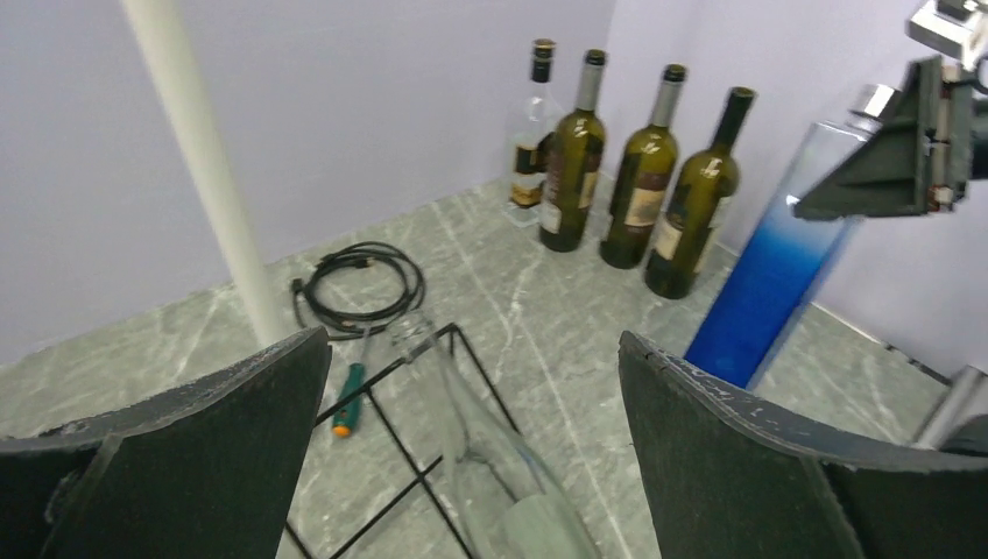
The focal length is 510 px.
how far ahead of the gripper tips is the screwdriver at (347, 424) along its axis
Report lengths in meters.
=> 0.136 meters
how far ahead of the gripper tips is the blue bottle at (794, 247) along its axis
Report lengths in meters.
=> 0.200 meters
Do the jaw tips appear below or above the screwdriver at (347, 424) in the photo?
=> above
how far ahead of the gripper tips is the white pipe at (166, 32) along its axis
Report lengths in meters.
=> 0.191 meters
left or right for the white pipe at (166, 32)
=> left
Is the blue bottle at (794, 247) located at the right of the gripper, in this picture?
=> yes
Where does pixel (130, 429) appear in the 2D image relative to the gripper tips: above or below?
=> below
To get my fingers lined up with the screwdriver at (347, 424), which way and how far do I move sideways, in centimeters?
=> left: 14.8 centimeters
